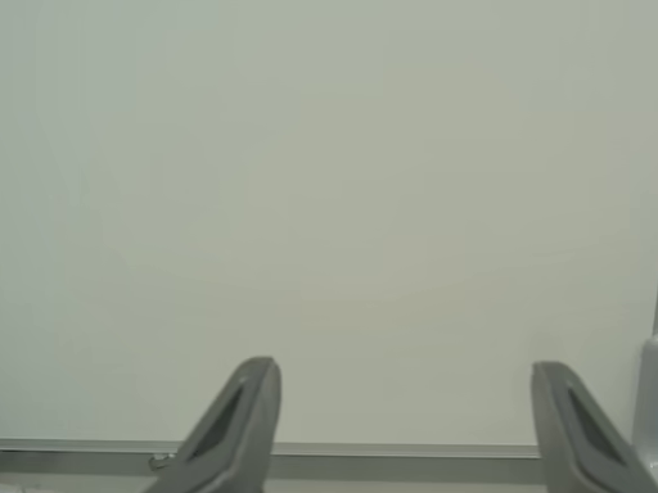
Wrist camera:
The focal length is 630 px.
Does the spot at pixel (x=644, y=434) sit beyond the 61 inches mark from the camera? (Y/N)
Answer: N
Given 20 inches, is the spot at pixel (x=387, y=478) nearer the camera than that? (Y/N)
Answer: N
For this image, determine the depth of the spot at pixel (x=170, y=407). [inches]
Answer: 31.2
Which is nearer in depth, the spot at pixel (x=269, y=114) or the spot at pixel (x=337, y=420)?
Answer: spot at pixel (x=269, y=114)
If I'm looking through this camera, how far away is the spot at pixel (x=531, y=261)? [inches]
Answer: 25.0
